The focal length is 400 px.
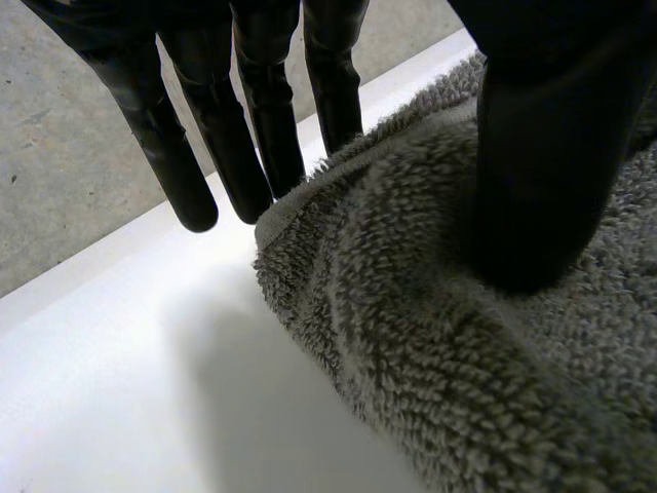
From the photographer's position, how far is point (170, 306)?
0.932 feet

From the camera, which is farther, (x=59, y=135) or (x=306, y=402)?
(x=59, y=135)

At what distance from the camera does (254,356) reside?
0.223 metres

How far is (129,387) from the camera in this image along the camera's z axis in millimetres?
231

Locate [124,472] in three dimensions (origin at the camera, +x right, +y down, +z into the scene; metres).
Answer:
(-0.096, 0.105, 0.187)

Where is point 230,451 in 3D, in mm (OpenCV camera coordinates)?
(-45, 92, 182)

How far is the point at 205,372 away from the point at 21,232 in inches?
13.75

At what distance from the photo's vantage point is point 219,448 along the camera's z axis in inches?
7.27

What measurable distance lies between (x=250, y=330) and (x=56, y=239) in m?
0.340

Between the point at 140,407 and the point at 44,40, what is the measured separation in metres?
0.411

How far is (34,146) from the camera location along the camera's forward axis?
42.6 cm

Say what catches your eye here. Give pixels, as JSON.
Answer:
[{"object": "towel", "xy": [431, 339]}]

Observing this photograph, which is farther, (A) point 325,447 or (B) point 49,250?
(B) point 49,250

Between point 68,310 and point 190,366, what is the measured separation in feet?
0.579

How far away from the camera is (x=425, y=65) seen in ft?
2.067

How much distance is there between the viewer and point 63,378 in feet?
0.848

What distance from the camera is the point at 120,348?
0.263 meters

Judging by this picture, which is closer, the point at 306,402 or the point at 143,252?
the point at 306,402
